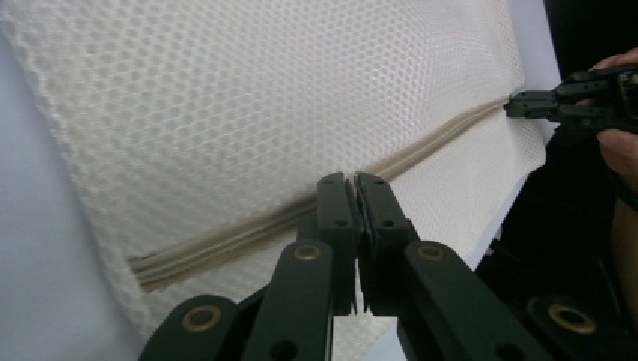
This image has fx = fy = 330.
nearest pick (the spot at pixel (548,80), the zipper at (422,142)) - the zipper at (422,142)
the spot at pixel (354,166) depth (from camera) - 6.4 inches
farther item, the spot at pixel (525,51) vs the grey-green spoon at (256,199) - grey-green spoon not visible
